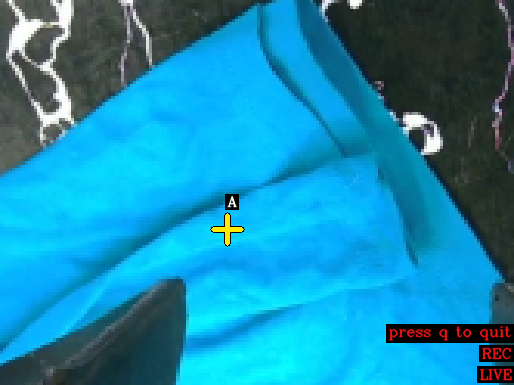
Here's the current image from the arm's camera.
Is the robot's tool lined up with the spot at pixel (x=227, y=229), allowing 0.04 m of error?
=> no
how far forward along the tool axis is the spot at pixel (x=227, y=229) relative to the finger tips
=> approx. 0.060 m
